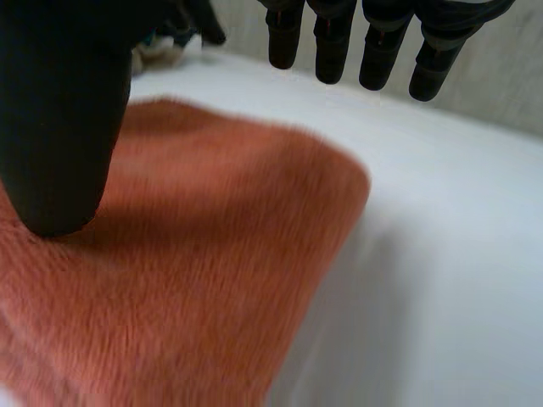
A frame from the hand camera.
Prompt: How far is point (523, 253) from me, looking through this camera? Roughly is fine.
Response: 23 centimetres

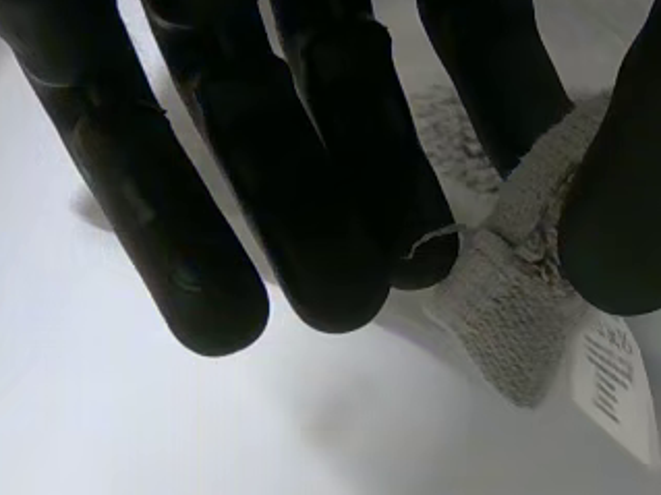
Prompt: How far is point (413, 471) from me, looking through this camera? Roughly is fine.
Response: 27 centimetres

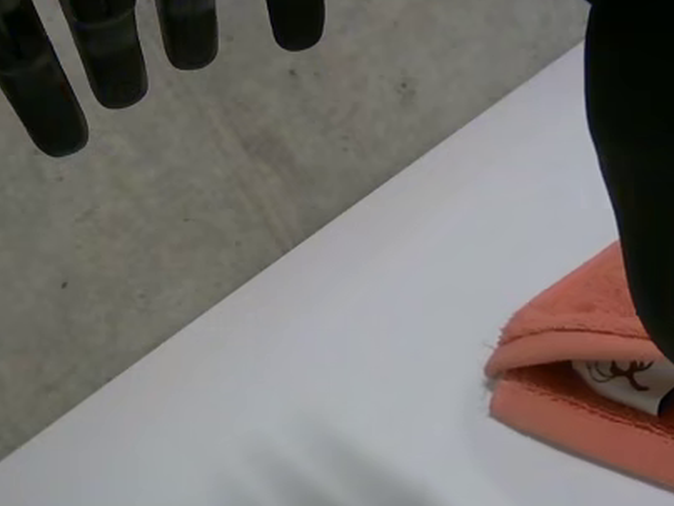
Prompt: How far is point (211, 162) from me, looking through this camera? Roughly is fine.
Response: 66 centimetres

